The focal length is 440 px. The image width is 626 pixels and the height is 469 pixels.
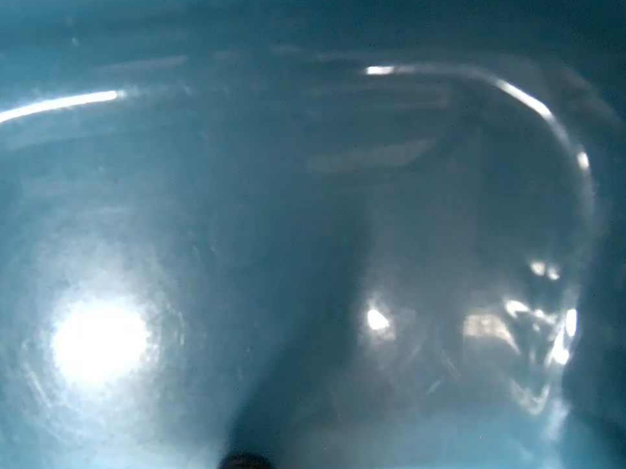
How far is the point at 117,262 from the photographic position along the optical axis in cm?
7.9

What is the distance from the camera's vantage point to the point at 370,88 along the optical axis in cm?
7.5

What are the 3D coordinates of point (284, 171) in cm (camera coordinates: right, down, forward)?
(-0.6, -1.0, 7.8)

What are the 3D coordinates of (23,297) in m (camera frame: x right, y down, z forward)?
(-0.057, 0.012, 0.078)

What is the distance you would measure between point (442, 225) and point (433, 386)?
34 millimetres

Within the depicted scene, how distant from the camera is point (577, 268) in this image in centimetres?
9.0

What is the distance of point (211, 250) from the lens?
81 millimetres

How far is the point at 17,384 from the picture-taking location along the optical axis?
84 millimetres

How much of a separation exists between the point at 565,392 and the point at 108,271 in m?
0.096

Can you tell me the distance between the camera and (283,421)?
3.72 inches

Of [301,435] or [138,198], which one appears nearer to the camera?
[138,198]

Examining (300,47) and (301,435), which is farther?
(301,435)

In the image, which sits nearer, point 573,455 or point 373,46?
point 373,46

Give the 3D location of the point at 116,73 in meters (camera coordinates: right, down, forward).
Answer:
(-0.031, -0.024, 0.067)

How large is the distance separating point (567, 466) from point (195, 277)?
0.296ft

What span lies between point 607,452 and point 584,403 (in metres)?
0.010

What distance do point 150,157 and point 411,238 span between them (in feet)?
0.161

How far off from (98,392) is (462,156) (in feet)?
0.276

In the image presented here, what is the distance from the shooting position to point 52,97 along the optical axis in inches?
2.63

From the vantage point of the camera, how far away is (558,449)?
102 mm

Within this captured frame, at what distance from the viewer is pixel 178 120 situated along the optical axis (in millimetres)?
73
